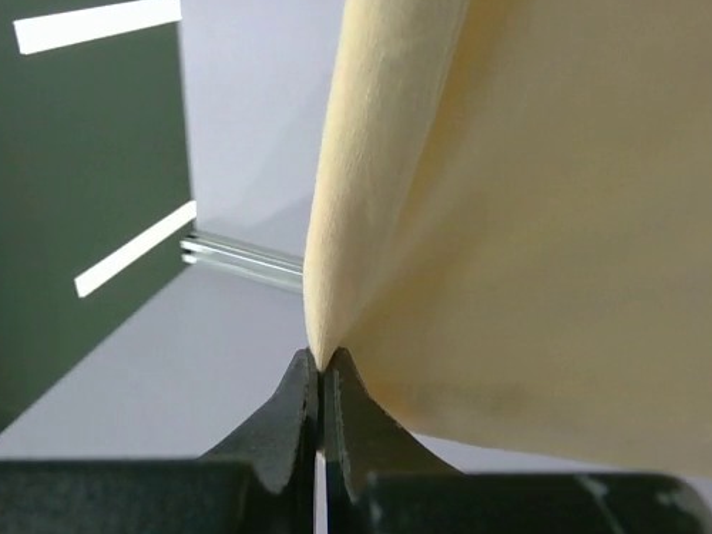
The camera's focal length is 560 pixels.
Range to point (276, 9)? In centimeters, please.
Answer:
51 centimeters, roughly.
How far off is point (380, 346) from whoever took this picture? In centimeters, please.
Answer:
Around 17 centimeters.
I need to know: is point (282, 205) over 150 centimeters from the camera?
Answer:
No.
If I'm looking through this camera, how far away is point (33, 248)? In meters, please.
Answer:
Somewhere near 1.08 meters.
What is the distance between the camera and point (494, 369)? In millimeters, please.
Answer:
About 176 millimeters from the camera.
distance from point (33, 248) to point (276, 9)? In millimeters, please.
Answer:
Straight line: 834 millimeters.
